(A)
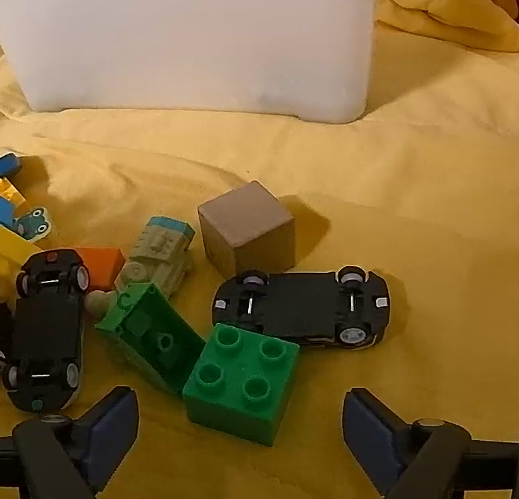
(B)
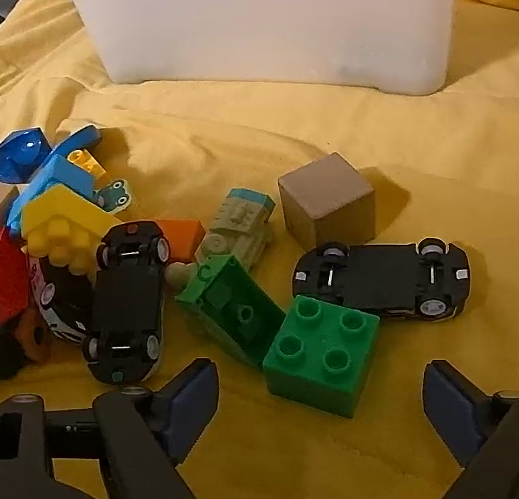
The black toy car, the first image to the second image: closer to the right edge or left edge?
Right edge
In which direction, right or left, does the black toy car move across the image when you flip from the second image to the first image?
Left
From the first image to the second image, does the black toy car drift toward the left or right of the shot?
Right
